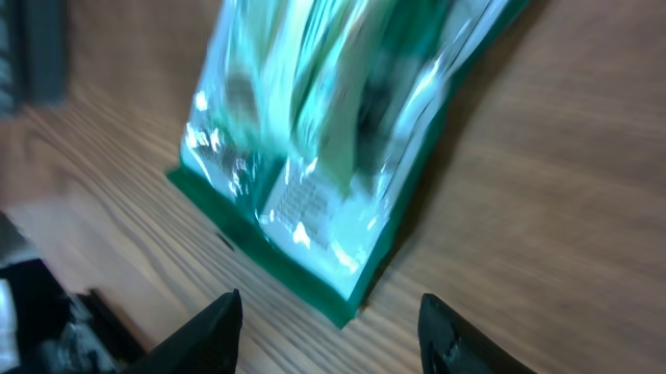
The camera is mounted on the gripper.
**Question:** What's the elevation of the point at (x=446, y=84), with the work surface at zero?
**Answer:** It's 17 millimeters up.

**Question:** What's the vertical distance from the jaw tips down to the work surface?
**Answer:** The tips are 60 millimeters up.

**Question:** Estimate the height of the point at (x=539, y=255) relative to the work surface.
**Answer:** Its height is 0 millimeters.

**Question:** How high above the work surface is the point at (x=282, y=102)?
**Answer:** Its height is 46 millimeters.

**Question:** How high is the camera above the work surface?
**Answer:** It's 131 millimeters up.

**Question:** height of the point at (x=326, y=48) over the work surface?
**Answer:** It's 45 millimeters up.

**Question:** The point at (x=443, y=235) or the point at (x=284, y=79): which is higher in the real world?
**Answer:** It's the point at (x=284, y=79).

